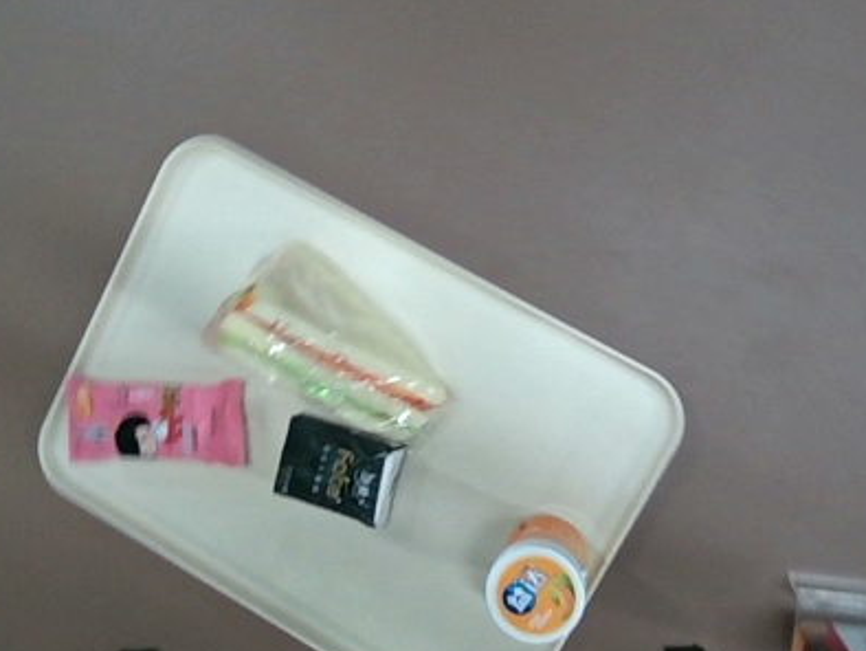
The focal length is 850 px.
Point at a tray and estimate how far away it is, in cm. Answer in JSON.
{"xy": [554, 427], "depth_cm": 53.5}
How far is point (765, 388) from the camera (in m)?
0.51
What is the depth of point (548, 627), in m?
0.46
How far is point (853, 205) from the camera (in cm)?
50.1
